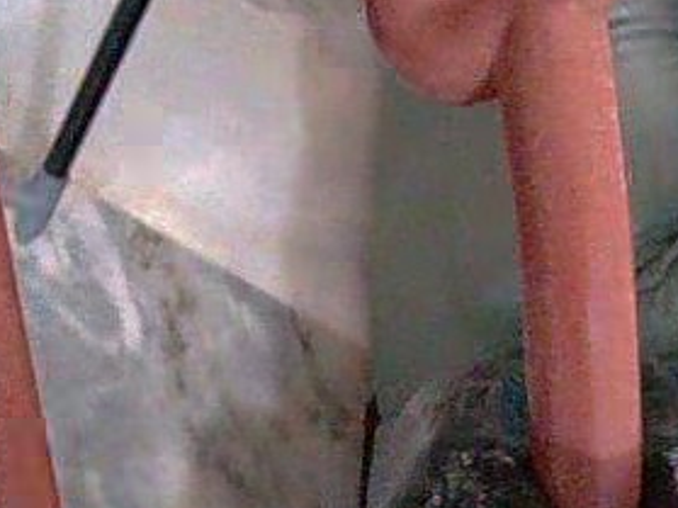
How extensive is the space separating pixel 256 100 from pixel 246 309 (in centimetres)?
23.8

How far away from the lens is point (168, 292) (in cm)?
90.3

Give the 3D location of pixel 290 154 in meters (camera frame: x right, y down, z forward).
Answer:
(-0.046, -0.101, 1.044)

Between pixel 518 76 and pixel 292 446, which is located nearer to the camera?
pixel 518 76

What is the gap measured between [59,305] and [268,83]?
0.35 m

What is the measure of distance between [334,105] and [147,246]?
0.986ft

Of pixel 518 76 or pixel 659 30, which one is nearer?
pixel 518 76

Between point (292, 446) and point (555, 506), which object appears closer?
point (555, 506)

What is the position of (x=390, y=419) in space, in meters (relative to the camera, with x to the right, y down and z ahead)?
(0.047, 0.147, 0.867)

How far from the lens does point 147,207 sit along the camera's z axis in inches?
36.53

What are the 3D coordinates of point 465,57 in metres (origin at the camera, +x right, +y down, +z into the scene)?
(0.010, -0.014, 0.074)

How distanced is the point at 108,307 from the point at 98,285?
0.067ft

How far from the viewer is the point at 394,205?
3.074ft

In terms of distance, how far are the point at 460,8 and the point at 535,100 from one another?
0.01m

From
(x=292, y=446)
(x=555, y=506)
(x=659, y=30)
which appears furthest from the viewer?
(x=292, y=446)

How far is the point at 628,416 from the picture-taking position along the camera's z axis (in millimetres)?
67

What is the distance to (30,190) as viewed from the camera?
0.83m

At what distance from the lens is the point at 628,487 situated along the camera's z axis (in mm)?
67

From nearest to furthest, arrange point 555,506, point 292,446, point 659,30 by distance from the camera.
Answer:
point 555,506, point 659,30, point 292,446

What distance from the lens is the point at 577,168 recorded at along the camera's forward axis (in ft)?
0.22

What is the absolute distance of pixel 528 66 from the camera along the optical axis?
69mm

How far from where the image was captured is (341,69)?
113.4 cm
